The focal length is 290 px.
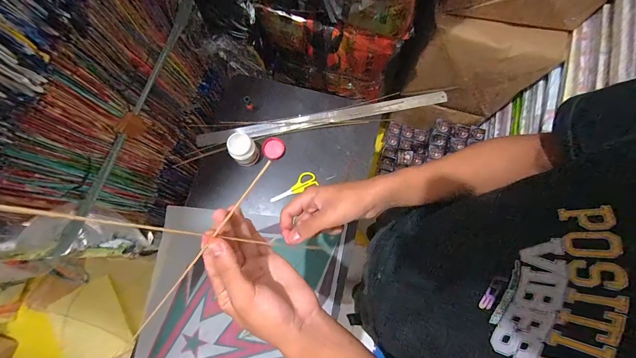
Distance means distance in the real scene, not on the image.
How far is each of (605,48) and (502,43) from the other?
0.741 feet

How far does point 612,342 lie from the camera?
6.06 inches

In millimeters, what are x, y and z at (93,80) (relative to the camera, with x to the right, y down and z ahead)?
(-372, -163, 472)

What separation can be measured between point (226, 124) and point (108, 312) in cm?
115.3

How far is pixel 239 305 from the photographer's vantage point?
0.863ft

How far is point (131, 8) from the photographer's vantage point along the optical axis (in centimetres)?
50.7

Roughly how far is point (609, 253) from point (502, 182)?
208 millimetres

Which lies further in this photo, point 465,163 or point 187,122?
point 187,122

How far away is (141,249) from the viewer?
2.199 ft

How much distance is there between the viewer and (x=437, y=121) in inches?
47.63

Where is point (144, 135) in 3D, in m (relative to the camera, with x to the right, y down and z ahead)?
(-0.384, -0.097, 0.629)

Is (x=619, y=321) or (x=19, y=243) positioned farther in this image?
(x=19, y=243)

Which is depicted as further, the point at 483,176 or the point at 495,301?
the point at 483,176

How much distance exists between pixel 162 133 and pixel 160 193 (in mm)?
154

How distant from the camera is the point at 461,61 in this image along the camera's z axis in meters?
0.895

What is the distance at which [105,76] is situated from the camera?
0.494 m

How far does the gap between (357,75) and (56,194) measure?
77.9 cm

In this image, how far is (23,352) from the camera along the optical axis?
4.312ft

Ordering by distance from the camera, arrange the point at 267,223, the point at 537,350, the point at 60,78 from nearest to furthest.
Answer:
1. the point at 537,350
2. the point at 60,78
3. the point at 267,223

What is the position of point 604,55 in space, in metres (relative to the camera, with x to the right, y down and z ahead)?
(0.714, -0.307, 0.711)

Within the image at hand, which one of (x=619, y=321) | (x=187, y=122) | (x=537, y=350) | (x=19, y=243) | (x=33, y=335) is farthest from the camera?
(x=33, y=335)

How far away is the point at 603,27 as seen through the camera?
0.720 meters

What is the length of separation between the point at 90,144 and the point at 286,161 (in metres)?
0.374
